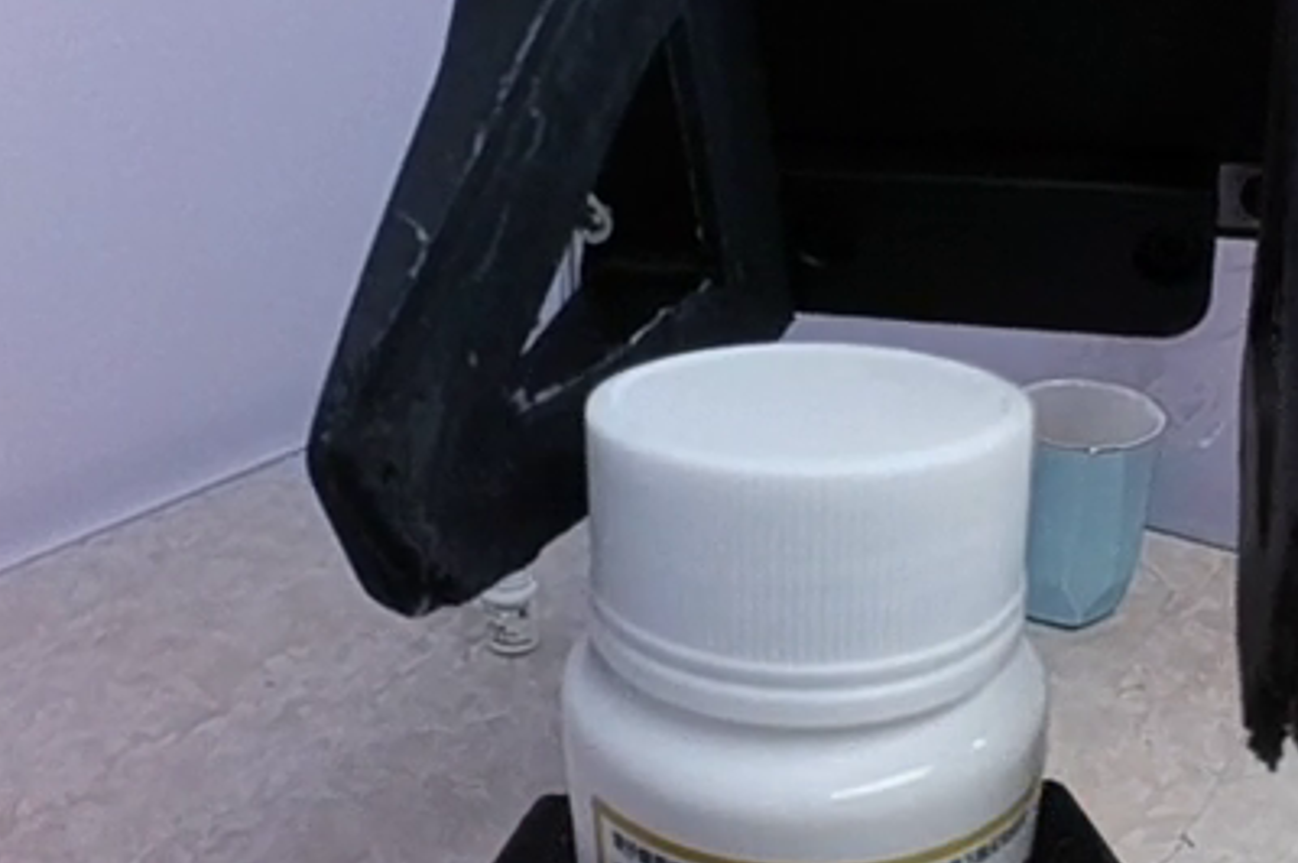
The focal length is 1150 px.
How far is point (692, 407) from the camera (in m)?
0.07
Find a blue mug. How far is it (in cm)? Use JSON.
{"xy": [1114, 478], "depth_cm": 51.8}
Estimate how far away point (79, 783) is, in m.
0.41
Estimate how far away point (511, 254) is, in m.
0.08
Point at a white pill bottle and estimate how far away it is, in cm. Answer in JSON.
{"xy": [803, 689], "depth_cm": 6.2}
